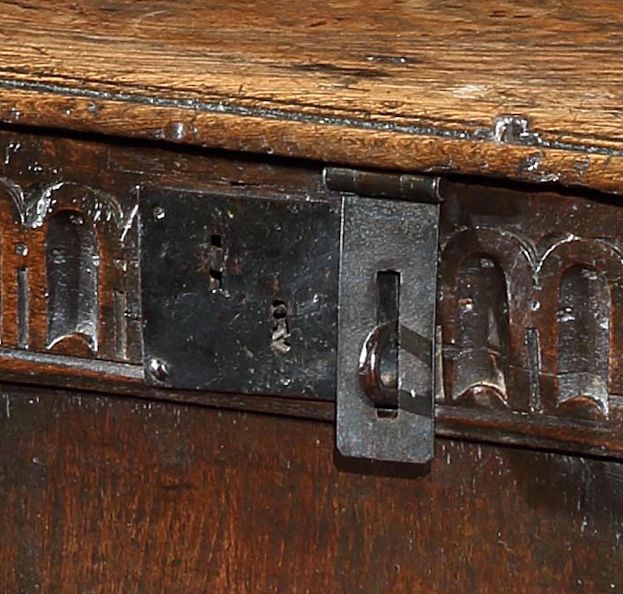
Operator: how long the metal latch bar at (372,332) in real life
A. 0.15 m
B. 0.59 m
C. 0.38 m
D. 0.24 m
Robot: A
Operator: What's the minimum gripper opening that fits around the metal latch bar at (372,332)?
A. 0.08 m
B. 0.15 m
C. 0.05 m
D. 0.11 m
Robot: C
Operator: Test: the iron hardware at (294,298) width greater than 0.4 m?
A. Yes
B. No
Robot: B
